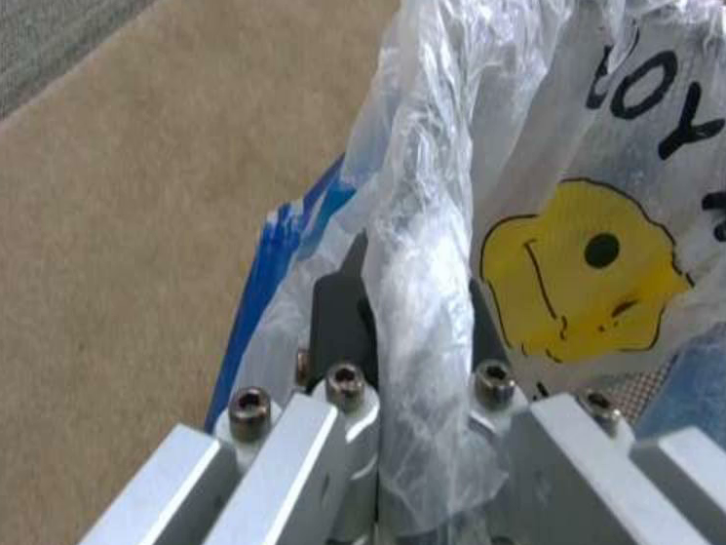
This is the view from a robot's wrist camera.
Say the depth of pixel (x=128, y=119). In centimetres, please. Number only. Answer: 57.0
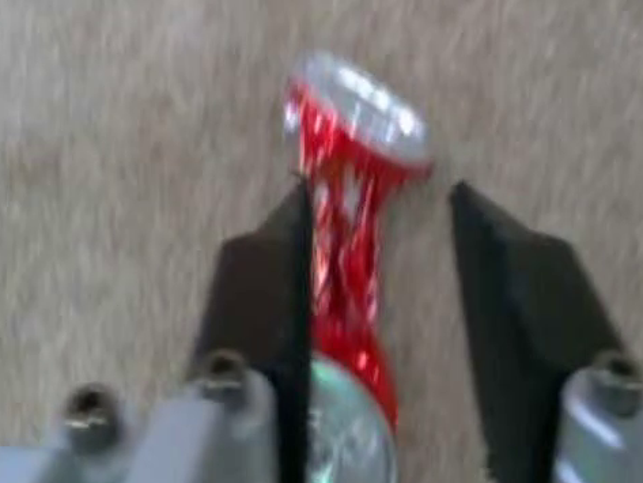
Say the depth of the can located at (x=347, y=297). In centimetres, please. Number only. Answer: 20.0
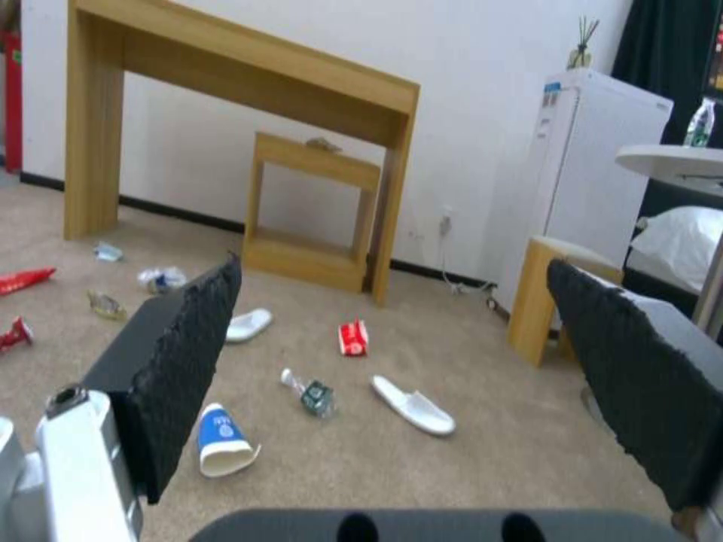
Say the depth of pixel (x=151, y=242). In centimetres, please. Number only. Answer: 170.7
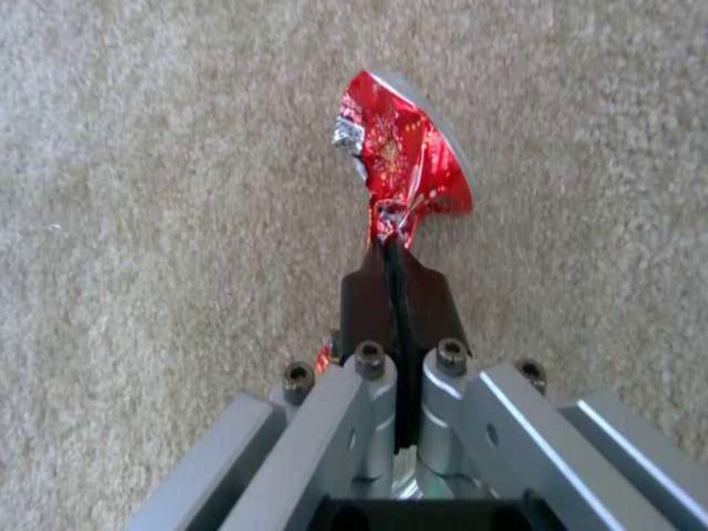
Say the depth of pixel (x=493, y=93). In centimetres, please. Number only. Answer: 14.8
